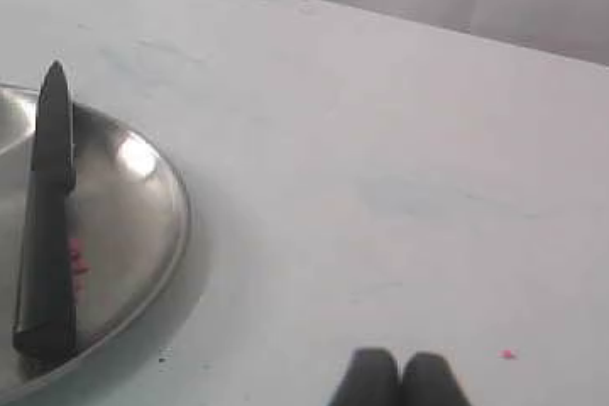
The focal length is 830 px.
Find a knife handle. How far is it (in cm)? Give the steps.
Position in the image: (43, 334)
Endpoints: (21, 268), (70, 268)
Span in pixels = 70 - 21 = 49 px
Physical span ~ 2.0 cm
Depth = focal length * physical span / span in pixels = 830 * 2.0 / 49 = 33.9 cm
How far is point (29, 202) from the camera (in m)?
0.399
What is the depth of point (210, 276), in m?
0.400
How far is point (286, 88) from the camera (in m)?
0.581
